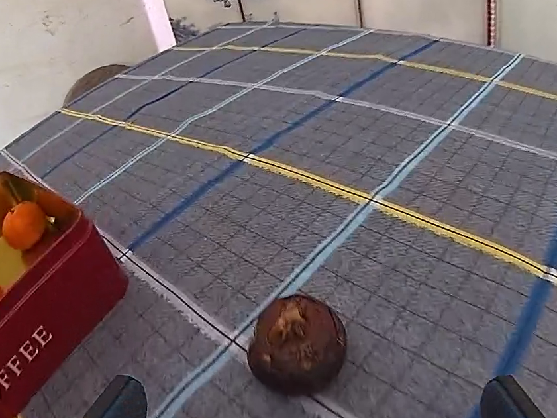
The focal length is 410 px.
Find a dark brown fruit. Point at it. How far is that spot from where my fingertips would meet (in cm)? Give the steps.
Where the fingertips would meet: pixel (317, 374), depth ≈ 12.9 cm
Dark brown fruit: pixel (295, 354), depth ≈ 14.2 cm
Ahead = object depth - fingertip depth = 14.2 - 12.9 = 1.3 cm
Right of the fingertips ≈ -0.8 cm
Down from the fingertips ≈ -0.4 cm
Distance = √(ahead² + right² + down²) = √(1.3² + (-0.8)² + (-0.4)²) = 1.6 cm
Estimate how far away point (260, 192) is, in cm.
24.9
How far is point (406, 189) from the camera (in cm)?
23.0
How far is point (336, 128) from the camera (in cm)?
29.2
